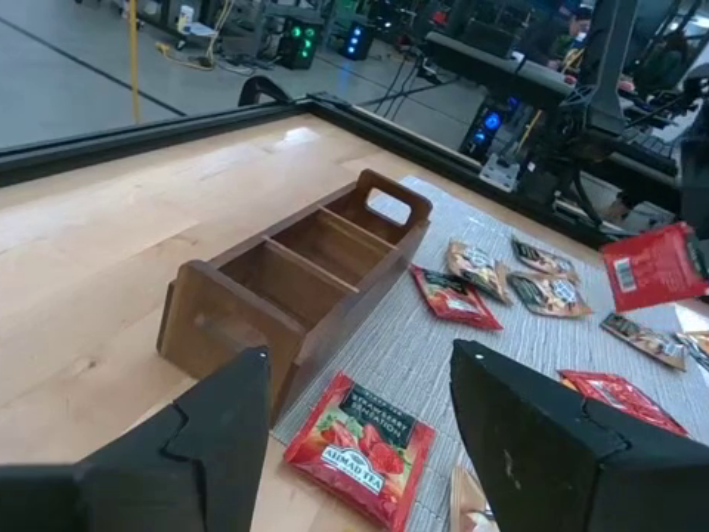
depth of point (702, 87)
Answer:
435 mm.
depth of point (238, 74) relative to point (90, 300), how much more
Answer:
3701 mm.
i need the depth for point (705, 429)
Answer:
399 mm.
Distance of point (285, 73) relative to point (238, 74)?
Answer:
406 mm.
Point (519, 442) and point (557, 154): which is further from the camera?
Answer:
Point (557, 154).
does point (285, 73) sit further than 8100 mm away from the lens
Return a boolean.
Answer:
False
